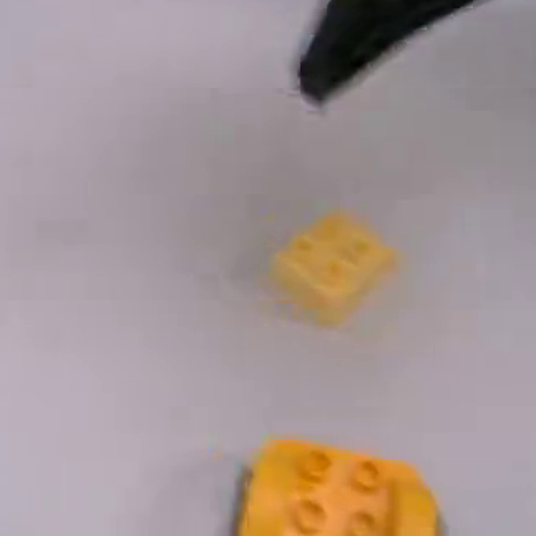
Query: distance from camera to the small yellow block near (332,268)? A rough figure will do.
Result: Roughly 26 centimeters
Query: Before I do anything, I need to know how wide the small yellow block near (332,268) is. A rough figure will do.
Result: Roughly 5 centimeters
